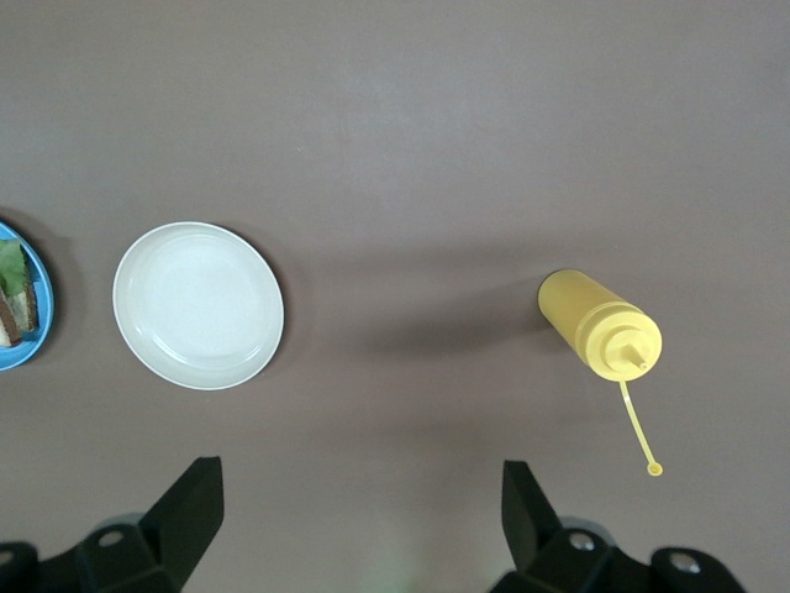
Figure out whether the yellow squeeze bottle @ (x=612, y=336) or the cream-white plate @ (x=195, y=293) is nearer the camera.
the yellow squeeze bottle
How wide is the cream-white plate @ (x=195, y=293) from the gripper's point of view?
19.7 cm
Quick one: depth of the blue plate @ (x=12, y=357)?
57.1 cm
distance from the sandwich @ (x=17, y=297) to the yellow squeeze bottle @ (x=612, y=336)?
64.0 cm
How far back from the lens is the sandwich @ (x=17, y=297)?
55.2 cm
